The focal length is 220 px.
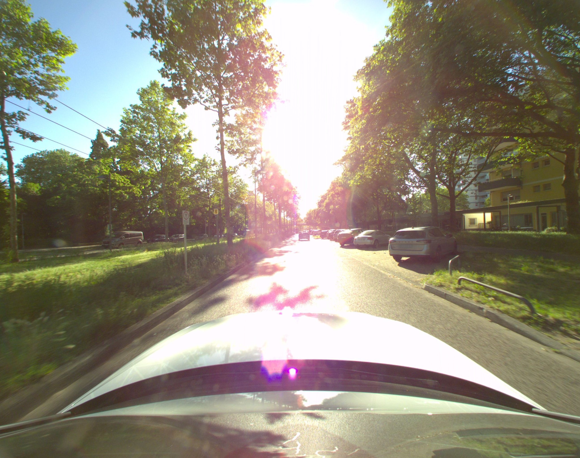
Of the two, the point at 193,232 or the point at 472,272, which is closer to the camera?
the point at 472,272

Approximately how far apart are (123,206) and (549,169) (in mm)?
52954

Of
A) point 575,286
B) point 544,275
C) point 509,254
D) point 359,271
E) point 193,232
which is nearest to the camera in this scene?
point 575,286

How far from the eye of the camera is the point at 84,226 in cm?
3405

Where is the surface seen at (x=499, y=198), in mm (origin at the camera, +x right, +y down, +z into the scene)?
(29000, -4106, 30667)

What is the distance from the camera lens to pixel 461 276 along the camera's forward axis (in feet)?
18.7

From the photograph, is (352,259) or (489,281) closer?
(489,281)

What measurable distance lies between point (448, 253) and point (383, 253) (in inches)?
132

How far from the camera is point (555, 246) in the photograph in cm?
967

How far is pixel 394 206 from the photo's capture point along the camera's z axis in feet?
120

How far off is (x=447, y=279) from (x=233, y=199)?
4300 cm

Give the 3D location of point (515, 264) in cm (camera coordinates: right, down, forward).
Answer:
(710, 117, 697)

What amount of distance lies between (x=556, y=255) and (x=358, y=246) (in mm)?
10305

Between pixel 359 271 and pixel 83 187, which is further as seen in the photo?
pixel 83 187

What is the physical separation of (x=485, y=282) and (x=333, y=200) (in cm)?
3598

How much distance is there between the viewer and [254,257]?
11.9 metres

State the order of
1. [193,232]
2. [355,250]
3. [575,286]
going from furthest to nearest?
1. [193,232]
2. [355,250]
3. [575,286]

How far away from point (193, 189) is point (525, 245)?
3490 cm

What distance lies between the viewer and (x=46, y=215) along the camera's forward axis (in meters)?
29.9

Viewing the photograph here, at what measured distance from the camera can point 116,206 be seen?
98.4ft

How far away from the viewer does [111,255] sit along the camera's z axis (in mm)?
14146

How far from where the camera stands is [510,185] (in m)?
27.5

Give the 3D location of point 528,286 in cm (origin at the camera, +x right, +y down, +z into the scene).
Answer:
(508, 126, 471)
